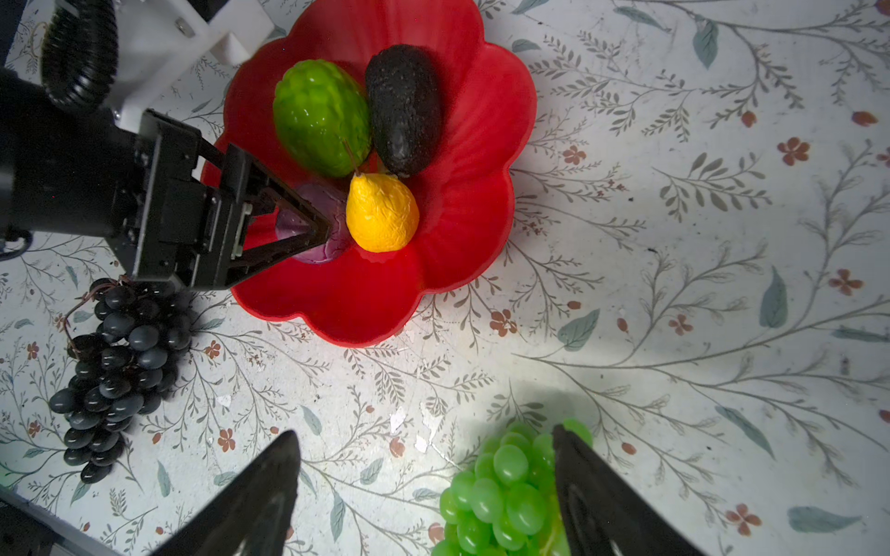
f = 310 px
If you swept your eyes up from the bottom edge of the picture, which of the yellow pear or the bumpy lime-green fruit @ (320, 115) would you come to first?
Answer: the yellow pear
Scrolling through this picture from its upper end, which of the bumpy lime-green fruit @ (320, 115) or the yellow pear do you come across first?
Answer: the bumpy lime-green fruit
